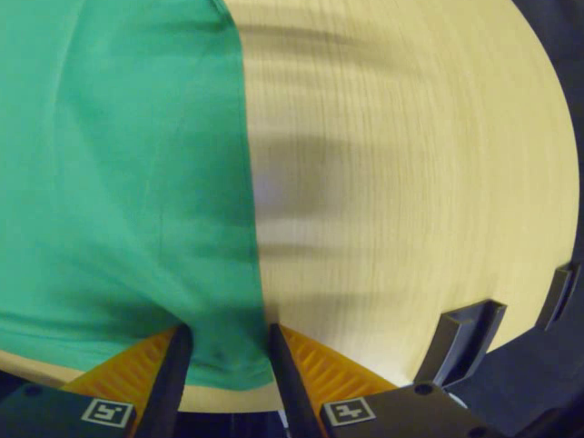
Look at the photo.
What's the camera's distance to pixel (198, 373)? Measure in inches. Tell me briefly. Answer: Pixel (198, 373) sits 5 inches from the camera.
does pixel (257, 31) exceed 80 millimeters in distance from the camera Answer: Yes
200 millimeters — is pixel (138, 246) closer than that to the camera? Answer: Yes
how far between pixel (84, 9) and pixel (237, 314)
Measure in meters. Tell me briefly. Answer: The distance of pixel (84, 9) from pixel (237, 314) is about 0.21 meters.
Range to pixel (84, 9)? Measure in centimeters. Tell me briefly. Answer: The estimated depth of pixel (84, 9) from the camera is 9 centimeters.
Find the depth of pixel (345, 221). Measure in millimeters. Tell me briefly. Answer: From the lens, pixel (345, 221) is about 138 millimeters away.
